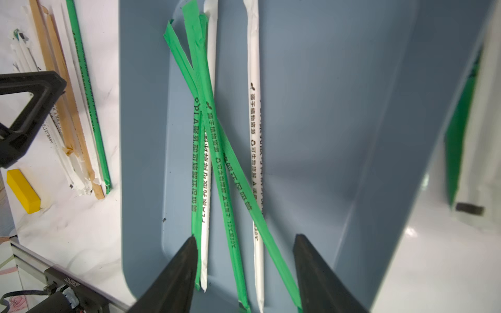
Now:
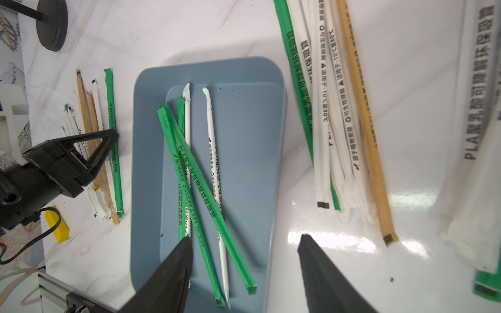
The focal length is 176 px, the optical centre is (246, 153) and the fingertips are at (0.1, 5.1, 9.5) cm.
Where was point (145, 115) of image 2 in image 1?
[138, 43]
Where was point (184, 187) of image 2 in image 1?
[202, 160]
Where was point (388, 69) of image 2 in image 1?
out of view
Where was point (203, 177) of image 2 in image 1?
[232, 150]
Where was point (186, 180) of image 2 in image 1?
[207, 150]
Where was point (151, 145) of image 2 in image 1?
[149, 91]
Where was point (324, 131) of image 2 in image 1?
out of view
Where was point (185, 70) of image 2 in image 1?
out of view
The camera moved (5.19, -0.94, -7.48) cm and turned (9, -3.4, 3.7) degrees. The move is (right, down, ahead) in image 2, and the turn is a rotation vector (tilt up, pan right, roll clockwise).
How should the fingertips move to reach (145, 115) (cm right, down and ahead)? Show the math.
Match in image 1: (138, 43)
Lens distortion: small
Without the rotation = (138, 43) rotated by (-9, 3.4, -3.7) degrees = (154, 87)
Shift in y = 87 - 115 = -28 px
Pixels from centre = 87 - 153 = -66 px
Depth = (focal length · move down - pixels from centre · move ahead) / shift = (176 · (-0.94) - (-66) · (-7.48)) / (-28) = (-165.44 - 493.68) / (-28) = -659.12 / (-28) = 23.5 cm
Right of the camera ≈ -13.5 cm
Down from the camera ≈ -4.7 cm
From the fingertips = (right, down, depth) - fingertips = (-13.5, -4.7, 23.5) - (0.1, 5.1, 9.5) = (-13.6, -9.8, 14.0) cm
Between the fingers? no
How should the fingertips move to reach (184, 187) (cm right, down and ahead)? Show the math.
Match in image 1: (202, 160)
Lens distortion: small
Without the rotation = (202, 160) rotated by (-9, 3.4, -3.7) degrees = (214, 190)
Shift in x = 214 - 184 = 30 px
Pixels from centre = 214 - 246 = -32 px
Depth = (focal length · move right - pixels from centre · move ahead) / shift = (176 · 5.19 - (-32) · (-7.48)) / 30 = (913.44 - 239.36) / 30 = 674.08 / 30 = 22.5 cm
Right of the camera ≈ -7.9 cm
Down from the camera ≈ 4.1 cm
From the fingertips = (right, down, depth) - fingertips = (-7.9, 4.1, 22.5) - (0.1, 5.1, 9.5) = (-8.0, -1.0, 13.0) cm
Between the fingers? no
